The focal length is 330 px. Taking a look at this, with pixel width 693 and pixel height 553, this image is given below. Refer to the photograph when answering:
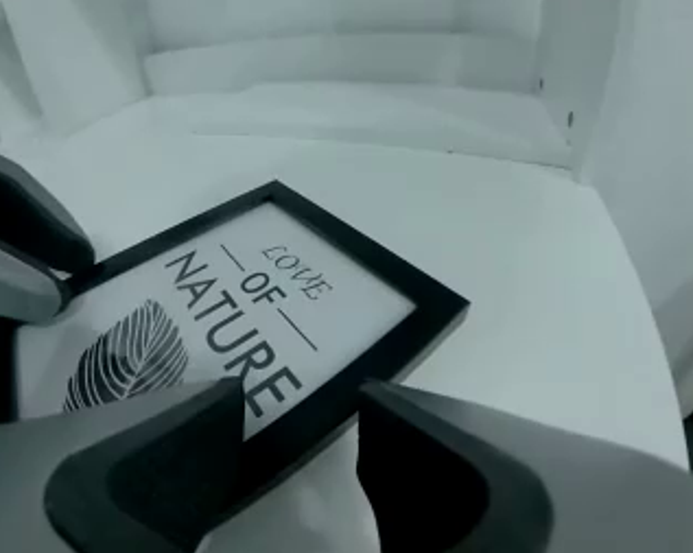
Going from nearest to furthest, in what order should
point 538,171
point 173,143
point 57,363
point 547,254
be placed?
point 57,363
point 547,254
point 538,171
point 173,143

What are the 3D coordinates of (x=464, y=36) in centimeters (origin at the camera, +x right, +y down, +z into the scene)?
(16.9, -31.1, 36.2)

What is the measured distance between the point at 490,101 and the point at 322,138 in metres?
0.213

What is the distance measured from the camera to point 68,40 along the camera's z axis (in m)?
0.340

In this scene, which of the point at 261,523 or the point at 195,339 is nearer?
the point at 261,523

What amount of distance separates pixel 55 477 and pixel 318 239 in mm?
156

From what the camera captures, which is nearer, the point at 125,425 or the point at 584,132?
the point at 125,425

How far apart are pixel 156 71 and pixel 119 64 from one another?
0.252 feet

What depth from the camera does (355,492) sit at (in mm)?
114

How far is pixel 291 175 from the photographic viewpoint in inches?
10.43

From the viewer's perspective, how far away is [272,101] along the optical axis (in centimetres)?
38.6

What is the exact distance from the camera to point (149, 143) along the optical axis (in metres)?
0.342

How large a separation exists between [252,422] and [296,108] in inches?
13.72

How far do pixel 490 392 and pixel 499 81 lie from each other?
0.420m

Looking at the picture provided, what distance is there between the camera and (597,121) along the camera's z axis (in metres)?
0.203

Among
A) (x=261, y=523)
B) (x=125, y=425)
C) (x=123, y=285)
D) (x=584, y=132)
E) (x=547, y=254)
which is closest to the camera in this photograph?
(x=125, y=425)

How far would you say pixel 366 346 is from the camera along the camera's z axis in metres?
0.146

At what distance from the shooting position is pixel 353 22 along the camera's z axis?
0.393 metres

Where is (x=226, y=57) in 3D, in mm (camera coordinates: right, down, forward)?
(-201, -372, 462)

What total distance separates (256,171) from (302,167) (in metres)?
0.041

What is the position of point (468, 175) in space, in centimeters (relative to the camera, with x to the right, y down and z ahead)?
(10.1, -7.8, 25.4)

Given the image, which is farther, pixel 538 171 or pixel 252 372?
pixel 538 171

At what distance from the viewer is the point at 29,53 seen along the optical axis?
0.291 meters
